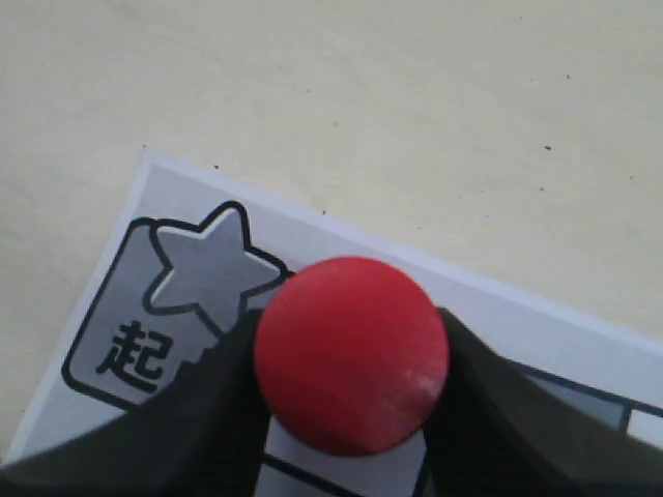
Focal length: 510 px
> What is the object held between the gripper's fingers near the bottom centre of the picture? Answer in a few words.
A round red game piece
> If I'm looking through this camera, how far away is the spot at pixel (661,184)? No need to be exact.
15 centimetres
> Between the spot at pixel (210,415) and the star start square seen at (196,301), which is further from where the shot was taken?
The star start square seen at (196,301)
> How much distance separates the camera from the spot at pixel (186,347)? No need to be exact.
14 centimetres
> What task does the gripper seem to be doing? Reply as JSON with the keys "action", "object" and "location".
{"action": "picking up or placing", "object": "round red piece", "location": "printed board beside the star square"}
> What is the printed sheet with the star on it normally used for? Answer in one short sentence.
It looks like a board for playing a game by moving pieces along its squares.
